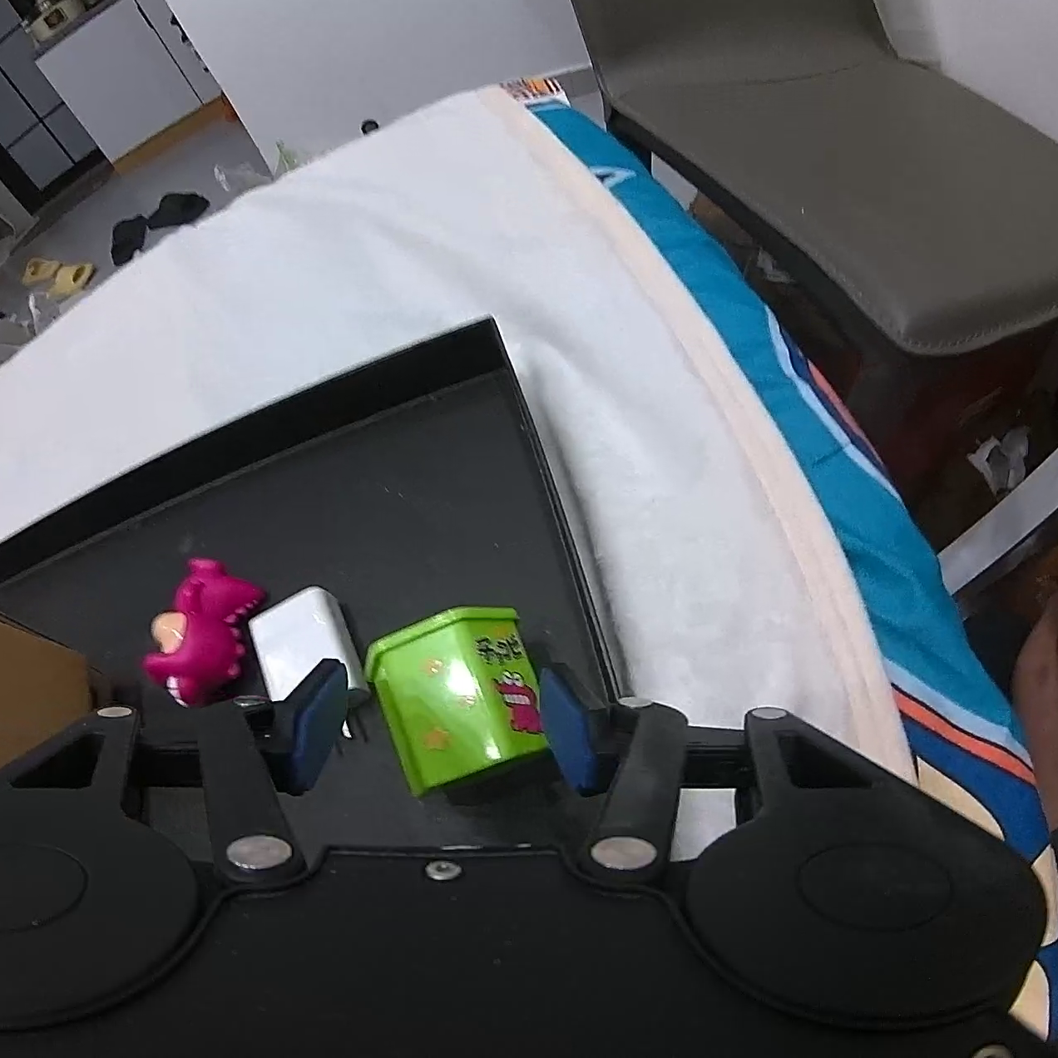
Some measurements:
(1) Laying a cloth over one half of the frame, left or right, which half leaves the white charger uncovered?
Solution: Right.
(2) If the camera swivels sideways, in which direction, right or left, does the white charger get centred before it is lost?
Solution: Left.
